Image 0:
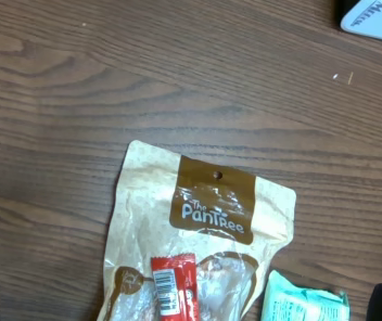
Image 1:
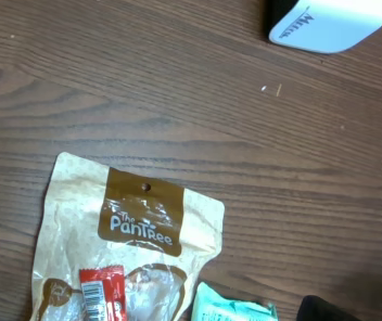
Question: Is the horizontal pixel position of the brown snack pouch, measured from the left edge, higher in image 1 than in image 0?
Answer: No

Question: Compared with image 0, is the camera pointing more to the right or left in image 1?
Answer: Right

